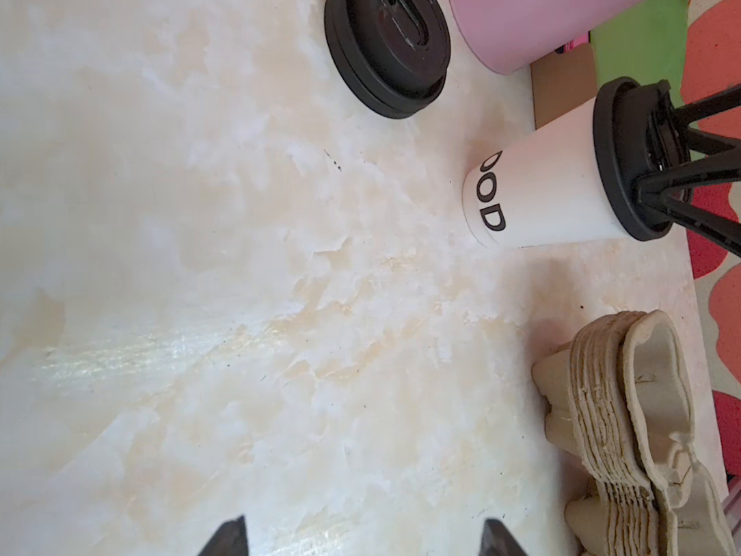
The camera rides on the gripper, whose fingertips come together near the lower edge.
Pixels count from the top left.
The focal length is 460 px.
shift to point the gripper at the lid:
0.5 in right / 3.7 in up
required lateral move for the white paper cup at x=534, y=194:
right
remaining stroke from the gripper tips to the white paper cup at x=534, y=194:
8.4 in
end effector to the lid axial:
9.3 in
